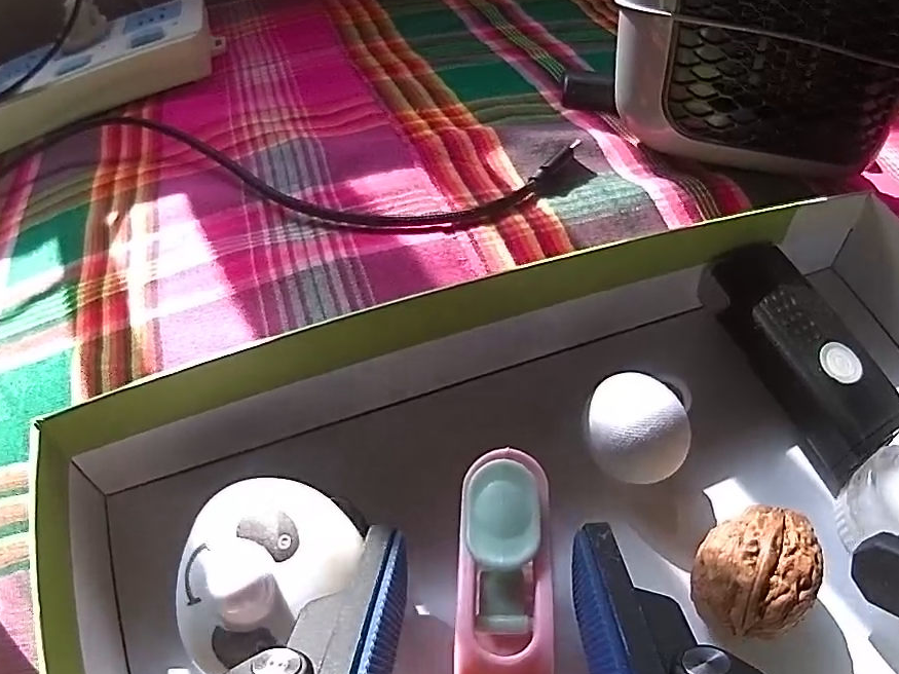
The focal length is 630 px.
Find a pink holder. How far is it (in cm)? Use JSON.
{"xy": [507, 672], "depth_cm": 10.4}
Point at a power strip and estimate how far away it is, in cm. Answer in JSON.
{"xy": [164, 46], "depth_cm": 24.6}
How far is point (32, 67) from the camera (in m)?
0.241
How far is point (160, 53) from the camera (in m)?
0.247
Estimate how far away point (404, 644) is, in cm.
12.4
